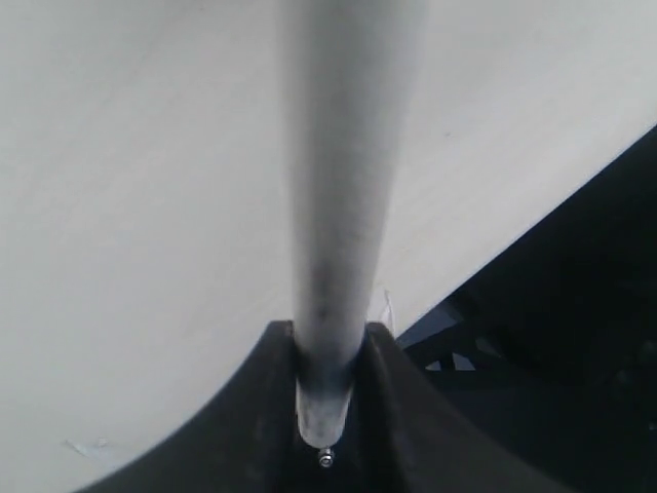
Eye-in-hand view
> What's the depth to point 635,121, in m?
Around 0.256 m.
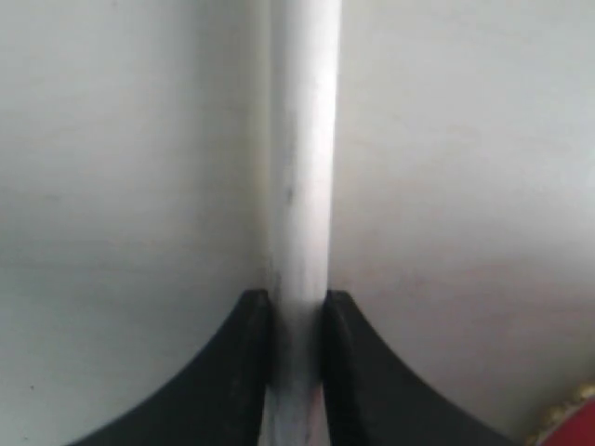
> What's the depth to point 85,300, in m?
Around 0.133 m.
